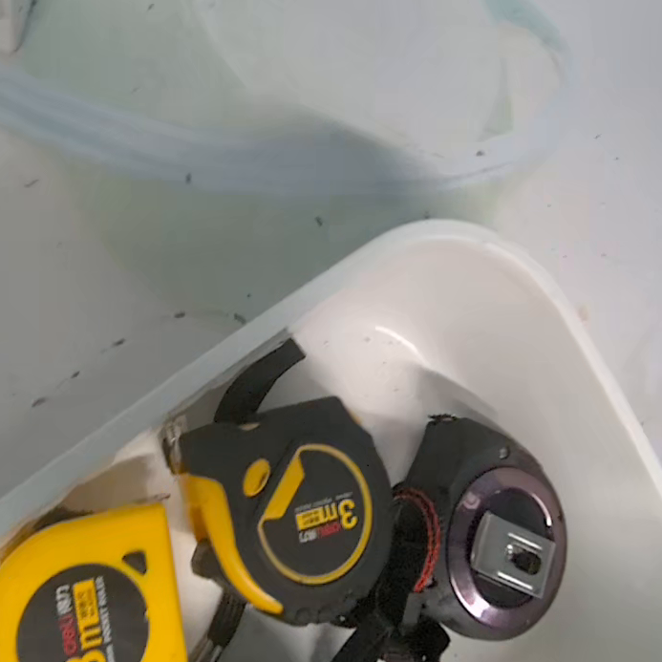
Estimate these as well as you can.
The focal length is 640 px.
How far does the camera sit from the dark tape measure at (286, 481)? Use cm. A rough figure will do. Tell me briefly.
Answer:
The range from the camera to the dark tape measure at (286, 481) is 19 cm.
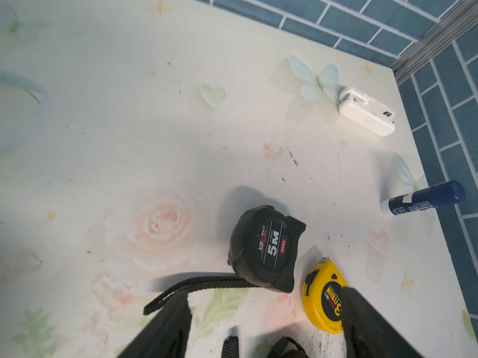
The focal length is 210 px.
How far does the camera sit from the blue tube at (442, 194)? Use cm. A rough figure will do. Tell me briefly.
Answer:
The range from the camera to the blue tube at (442, 194) is 25 cm.
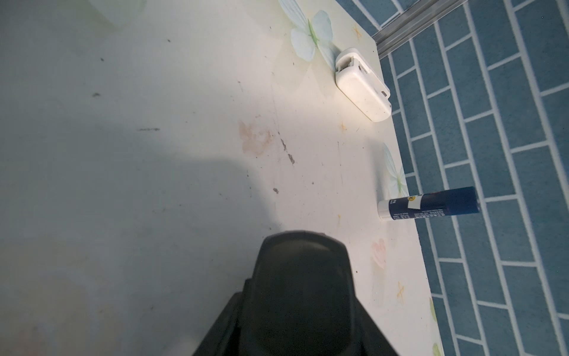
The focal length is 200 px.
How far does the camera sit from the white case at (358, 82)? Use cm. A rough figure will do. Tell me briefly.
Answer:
The range from the camera to the white case at (358, 82) is 24 cm.
